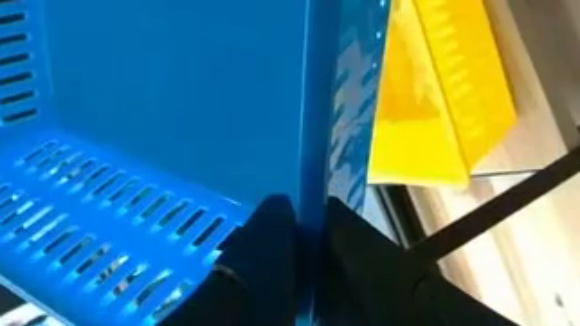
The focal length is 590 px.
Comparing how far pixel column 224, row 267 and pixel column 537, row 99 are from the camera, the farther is pixel column 537, row 99.
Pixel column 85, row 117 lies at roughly 204 millimeters from the camera.
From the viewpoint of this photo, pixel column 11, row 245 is 174 millimeters away.
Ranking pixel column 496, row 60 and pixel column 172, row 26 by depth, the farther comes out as pixel column 496, row 60.
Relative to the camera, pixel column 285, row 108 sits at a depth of 160 millimeters.
